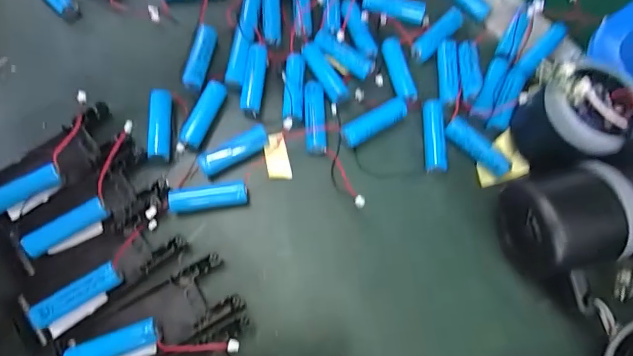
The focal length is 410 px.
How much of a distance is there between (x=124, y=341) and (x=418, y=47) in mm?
279

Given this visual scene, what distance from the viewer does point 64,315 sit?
23.7 cm

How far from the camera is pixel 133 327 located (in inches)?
9.13

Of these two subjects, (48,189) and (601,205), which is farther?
(48,189)

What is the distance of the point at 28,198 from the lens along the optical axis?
262mm

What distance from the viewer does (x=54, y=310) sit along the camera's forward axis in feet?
0.76

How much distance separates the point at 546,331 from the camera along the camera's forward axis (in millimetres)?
248

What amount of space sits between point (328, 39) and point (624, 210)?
0.22 metres

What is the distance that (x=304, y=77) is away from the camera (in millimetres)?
296

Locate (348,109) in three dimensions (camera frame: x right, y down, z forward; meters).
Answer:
(0.023, -0.049, 0.296)

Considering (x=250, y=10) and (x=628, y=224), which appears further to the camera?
(x=250, y=10)

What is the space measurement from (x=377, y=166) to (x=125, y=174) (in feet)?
0.56

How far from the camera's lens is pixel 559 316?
250 mm

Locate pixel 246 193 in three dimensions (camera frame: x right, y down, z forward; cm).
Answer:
(-4.7, 1.0, 27.7)

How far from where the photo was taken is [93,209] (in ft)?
0.84

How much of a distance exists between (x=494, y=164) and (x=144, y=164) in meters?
0.24

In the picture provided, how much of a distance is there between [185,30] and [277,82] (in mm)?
88

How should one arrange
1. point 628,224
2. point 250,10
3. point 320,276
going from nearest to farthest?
1. point 628,224
2. point 320,276
3. point 250,10

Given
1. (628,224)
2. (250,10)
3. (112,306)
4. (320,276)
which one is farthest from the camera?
(250,10)

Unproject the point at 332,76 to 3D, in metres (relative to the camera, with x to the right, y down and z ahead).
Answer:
(0.012, -0.075, 0.301)

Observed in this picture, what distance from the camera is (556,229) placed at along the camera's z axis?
0.738 feet

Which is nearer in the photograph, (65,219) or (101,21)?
(65,219)

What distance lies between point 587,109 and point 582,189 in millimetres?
49
